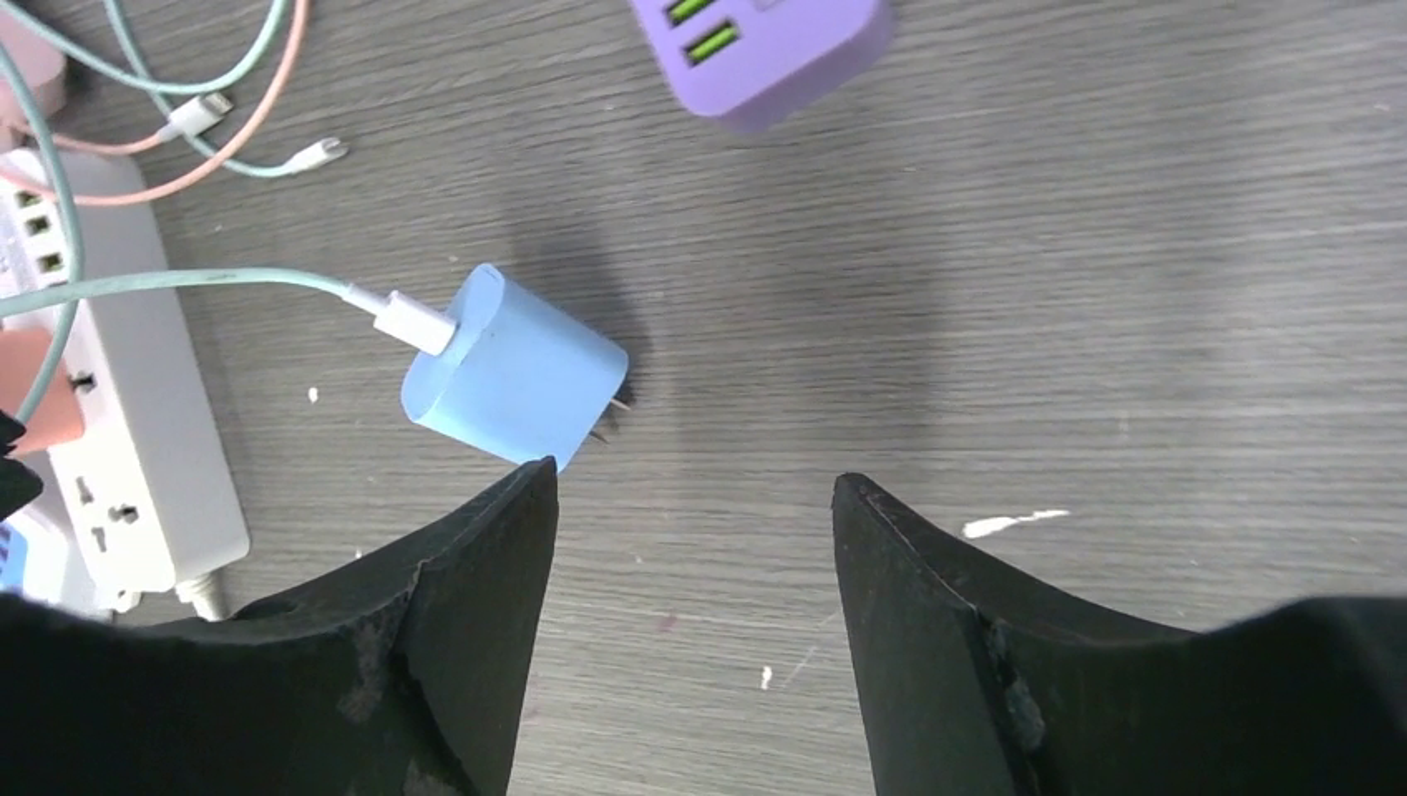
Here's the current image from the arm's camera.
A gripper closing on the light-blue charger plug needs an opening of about 4.3 centimeters.
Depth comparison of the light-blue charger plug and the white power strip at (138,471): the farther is the white power strip.
